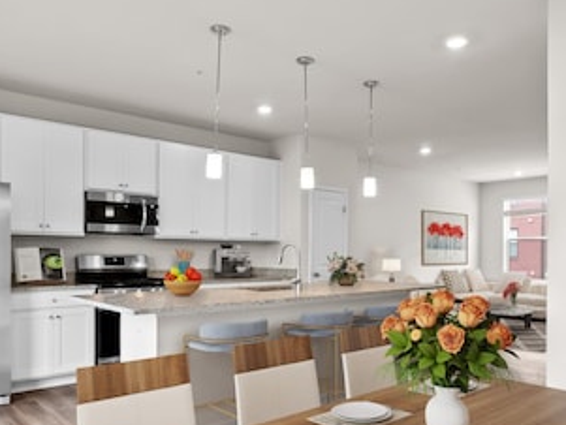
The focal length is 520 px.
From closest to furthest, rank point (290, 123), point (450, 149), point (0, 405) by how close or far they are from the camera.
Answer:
point (0, 405), point (290, 123), point (450, 149)

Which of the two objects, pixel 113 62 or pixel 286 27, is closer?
pixel 286 27

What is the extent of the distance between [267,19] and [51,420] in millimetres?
3238

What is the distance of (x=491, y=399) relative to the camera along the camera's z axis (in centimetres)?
184

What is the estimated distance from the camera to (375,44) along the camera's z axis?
390 cm

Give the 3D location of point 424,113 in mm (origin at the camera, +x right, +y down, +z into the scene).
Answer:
(1526, -1050, 5769)

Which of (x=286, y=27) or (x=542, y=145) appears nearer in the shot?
(x=286, y=27)

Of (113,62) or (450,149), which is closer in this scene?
(113,62)

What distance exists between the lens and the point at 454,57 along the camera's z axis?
4156 mm

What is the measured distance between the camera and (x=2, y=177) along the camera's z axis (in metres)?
4.63

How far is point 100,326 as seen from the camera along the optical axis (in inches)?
189

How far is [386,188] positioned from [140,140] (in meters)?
4.74

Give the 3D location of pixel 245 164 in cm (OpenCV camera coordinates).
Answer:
(-46, -57, 648)

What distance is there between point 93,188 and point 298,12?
9.24ft

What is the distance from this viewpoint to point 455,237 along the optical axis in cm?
1045

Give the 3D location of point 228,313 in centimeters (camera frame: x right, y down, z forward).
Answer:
(-36, 67, 340)

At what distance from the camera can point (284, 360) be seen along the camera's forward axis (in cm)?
197

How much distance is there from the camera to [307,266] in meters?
6.67

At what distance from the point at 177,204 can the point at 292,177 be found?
1.63m

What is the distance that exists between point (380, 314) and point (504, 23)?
7.37 feet

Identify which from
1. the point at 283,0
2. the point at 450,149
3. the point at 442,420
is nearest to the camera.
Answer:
the point at 442,420

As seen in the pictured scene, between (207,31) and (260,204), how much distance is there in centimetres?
313

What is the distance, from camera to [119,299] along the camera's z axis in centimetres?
309
